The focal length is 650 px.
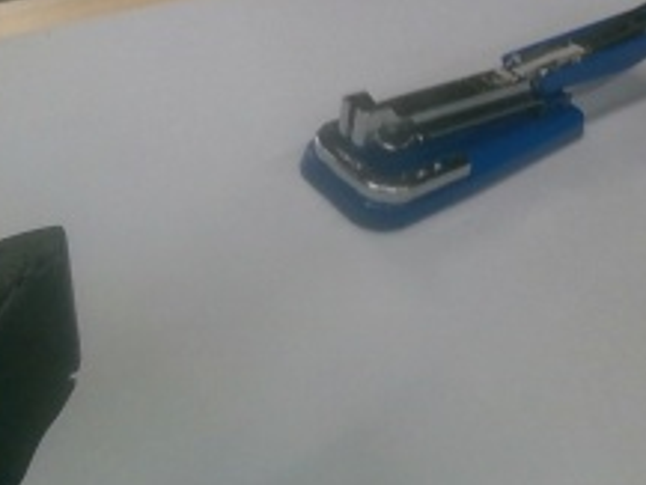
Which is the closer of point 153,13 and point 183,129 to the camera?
point 183,129

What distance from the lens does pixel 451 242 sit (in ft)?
0.806

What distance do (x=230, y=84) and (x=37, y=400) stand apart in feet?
0.858

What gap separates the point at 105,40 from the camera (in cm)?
34.6

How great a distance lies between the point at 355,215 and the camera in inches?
9.74

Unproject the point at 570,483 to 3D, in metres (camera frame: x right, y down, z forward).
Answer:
(0.066, 0.065, 0.179)

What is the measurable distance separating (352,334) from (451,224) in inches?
2.72

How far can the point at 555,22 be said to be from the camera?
15.79 inches

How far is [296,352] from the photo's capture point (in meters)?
0.203

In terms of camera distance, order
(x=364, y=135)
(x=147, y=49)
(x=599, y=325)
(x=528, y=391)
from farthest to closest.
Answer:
(x=147, y=49) > (x=364, y=135) > (x=599, y=325) > (x=528, y=391)

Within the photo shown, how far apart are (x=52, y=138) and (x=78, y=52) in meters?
0.080

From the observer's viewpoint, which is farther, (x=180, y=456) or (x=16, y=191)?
(x=16, y=191)

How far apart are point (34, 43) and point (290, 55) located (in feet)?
0.452

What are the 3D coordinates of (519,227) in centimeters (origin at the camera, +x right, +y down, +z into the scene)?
(7.6, -0.6, 25.5)

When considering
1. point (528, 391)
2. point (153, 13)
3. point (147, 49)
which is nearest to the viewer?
point (528, 391)

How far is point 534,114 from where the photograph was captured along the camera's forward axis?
29.1 cm

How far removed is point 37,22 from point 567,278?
1.180ft

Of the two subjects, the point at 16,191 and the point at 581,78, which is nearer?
the point at 16,191

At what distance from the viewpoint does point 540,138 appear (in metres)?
0.286

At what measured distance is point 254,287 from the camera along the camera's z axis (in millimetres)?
222

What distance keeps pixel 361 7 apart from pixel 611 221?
215 millimetres

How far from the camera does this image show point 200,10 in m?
0.381

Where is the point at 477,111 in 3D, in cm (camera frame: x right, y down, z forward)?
(6.4, -5.5, 26.9)
